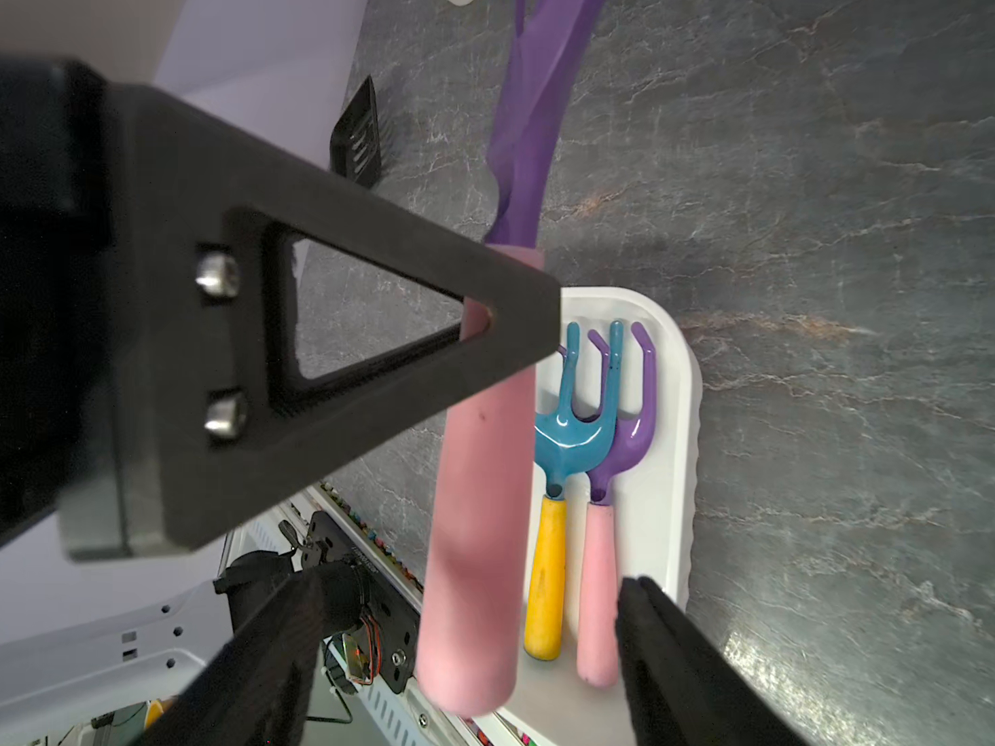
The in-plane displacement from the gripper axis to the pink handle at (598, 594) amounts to 8.3 cm right and 17.0 cm down.
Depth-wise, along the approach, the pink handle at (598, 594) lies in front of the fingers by 13.1 cm.
